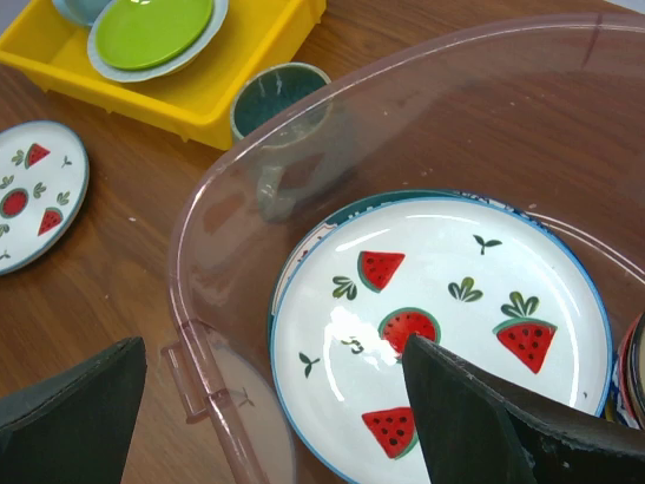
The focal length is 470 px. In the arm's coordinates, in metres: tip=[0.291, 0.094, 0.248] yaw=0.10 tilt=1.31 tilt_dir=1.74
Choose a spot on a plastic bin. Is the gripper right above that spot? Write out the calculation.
Plastic bin: pixel (520, 112)
Going straight down, the gripper lands at: (341, 422)
Error right in the picture ≈ 0.134 m
Error up in the picture ≈ 0.185 m
Picture right, in the arm's axes = (cos(yaw), sin(yaw)) = (cos(0.10), sin(0.10)) = (0.995, 0.100)
Picture up, in the arm's axes = (-sin(yaw), cos(yaw)) = (-0.100, 0.995)
Move = error right × picture right + error up × picture up = 0.134 × (0.995, 0.100) + 0.185 × (-0.100, 0.995) = (0.115, 0.197) m
New position = tip + move = (0.291, 0.094) + (0.115, 0.197) = (0.406, 0.291) m
Length of the move = √(0.115² + 0.197²) = 0.228 m
Lined up (within 0.02 m)? 0.228 ≥ 0.02, so no
